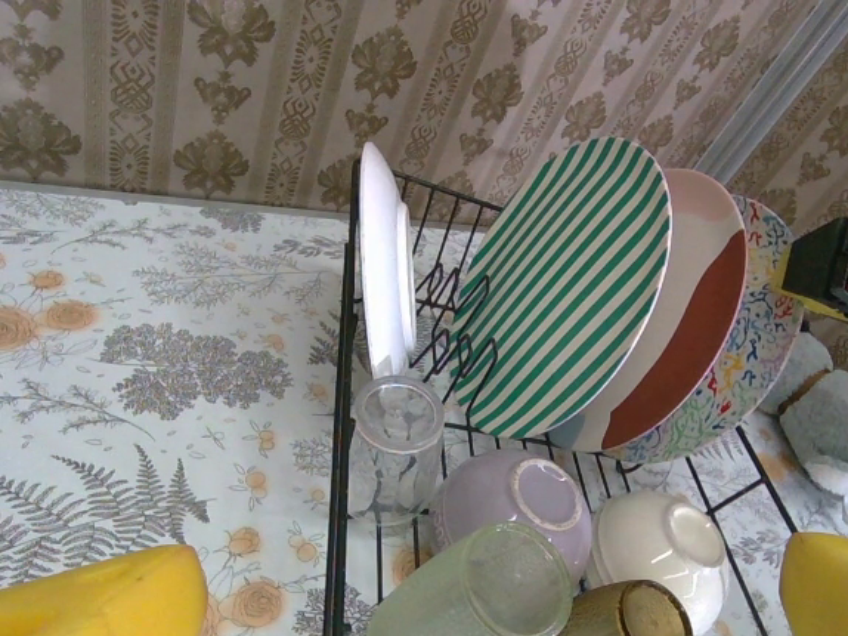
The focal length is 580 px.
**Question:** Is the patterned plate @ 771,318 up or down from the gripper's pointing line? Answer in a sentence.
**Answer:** In gripper coordinates, the vertical direction toward the patterned plate @ 771,318 is down.

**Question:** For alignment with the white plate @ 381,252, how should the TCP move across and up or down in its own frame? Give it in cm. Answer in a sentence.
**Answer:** In the end effector's frame, pointing the fingers straight at the white plate @ 381,252 calls for a shift of 6.3 cm to the left and 2.7 cm down.

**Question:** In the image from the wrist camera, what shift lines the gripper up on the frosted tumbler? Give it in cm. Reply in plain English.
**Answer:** 0.7 cm to the left and 13.7 cm down in the tool frame.

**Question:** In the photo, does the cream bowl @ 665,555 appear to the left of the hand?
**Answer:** No

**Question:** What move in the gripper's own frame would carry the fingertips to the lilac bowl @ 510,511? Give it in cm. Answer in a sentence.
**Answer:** Measured from the fingertips in the gripper's own frame, the lilac bowl @ 510,511 lies 1.7 cm to the right, 16.7 cm down and 20.6 cm forward.

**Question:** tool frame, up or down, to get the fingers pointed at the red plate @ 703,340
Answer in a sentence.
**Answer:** In the gripper's own frame, pointing straight at the red plate @ 703,340 requires the gripper to move down.

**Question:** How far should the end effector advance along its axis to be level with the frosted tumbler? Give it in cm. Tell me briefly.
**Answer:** Something like 10.5 cm.

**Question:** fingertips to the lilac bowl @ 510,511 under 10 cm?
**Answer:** No

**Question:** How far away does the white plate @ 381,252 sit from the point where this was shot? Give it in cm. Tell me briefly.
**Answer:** 35.8 cm from the camera.

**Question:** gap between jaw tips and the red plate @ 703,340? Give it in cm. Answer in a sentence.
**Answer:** The fingertips are 34.0 cm from the red plate @ 703,340.

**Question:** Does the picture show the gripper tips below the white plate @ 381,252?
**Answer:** Yes.

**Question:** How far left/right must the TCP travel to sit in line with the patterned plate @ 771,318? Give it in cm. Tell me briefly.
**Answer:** 21.9 cm to the right, approximately.

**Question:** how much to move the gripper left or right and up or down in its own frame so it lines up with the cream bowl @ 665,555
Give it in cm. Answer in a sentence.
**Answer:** In the gripper's own frame, pointing the fingers straight at the cream bowl @ 665,555 calls for a shift of 12.4 cm to the right and 21.9 cm down.

